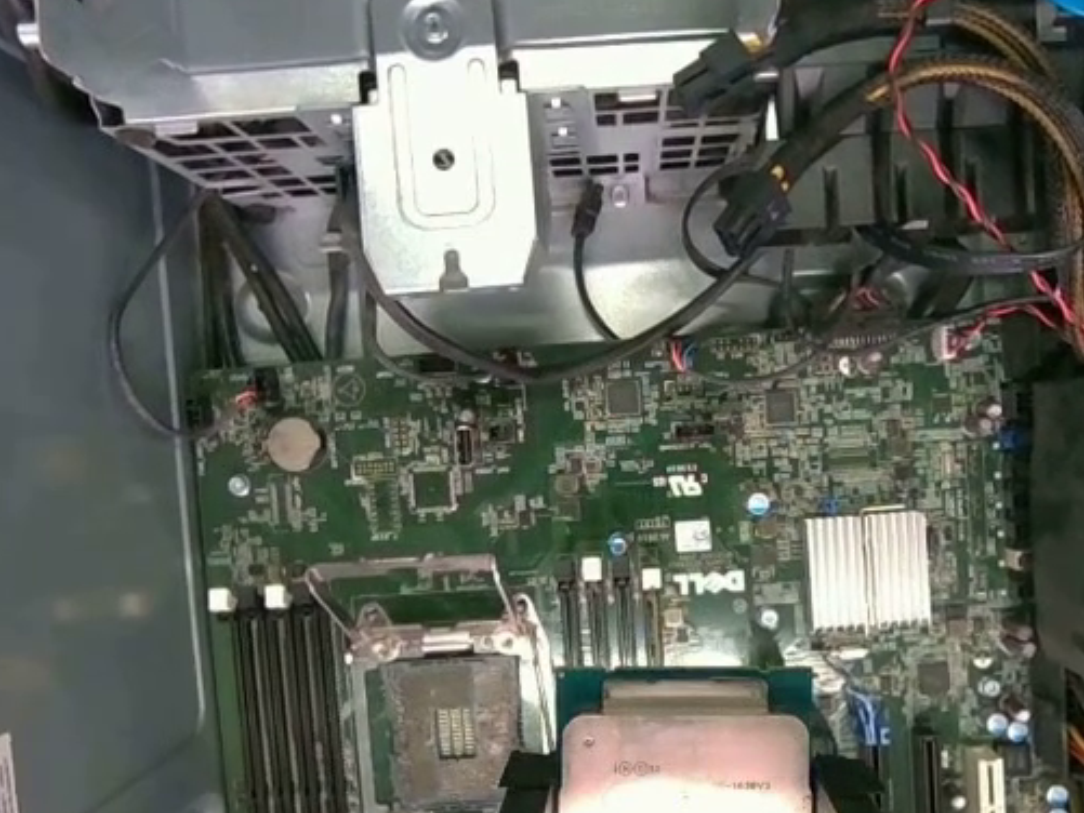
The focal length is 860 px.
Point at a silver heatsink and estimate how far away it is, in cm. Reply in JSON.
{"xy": [866, 561], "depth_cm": 31.6}
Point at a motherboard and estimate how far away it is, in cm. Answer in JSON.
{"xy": [650, 513], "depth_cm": 32.2}
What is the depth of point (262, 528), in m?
0.322
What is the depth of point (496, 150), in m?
0.236
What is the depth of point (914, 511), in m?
0.316
